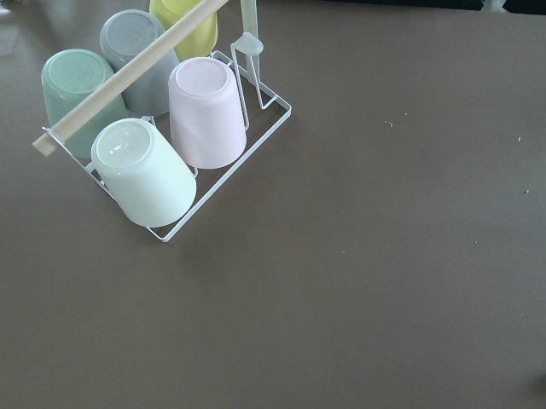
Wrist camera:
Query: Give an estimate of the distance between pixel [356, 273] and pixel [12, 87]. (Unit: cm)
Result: 48.9 centimeters
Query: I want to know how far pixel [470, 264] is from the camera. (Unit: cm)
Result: 45.3 centimeters
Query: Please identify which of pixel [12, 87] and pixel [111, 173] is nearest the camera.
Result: pixel [111, 173]
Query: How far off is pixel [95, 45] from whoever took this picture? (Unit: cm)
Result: 53.0 centimeters
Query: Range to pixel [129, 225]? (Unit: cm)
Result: 45.6 centimeters
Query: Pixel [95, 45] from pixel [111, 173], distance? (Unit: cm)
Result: 31.7 centimeters
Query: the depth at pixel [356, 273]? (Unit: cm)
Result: 44.7 centimeters
